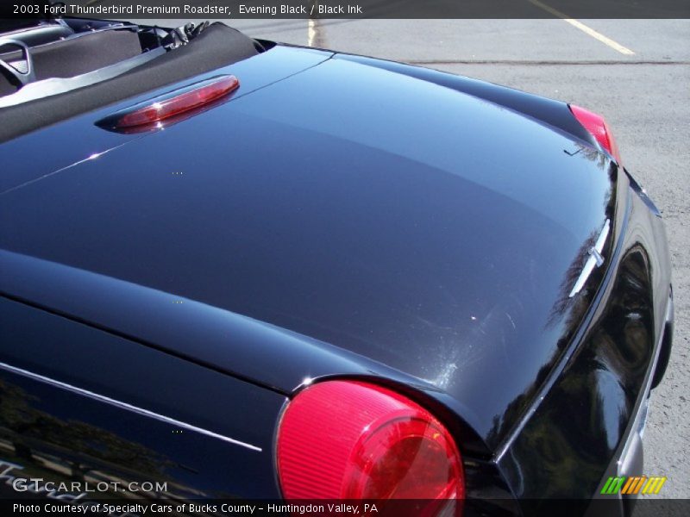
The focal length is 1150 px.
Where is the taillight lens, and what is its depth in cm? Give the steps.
Position in the image: (364, 446)
Endpoints: (279, 432), (461, 462)
Apparent span = sqrt((461 - 279)**2 + (462 - 432)**2) = 184 px
True span ~ 22.4 cm
Distance from the camera = focal length * true span / apparent span = 1150 * 22.4 / 184 = 140.0 cm
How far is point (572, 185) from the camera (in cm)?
196.2
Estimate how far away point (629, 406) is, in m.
1.68
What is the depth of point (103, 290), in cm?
155.9
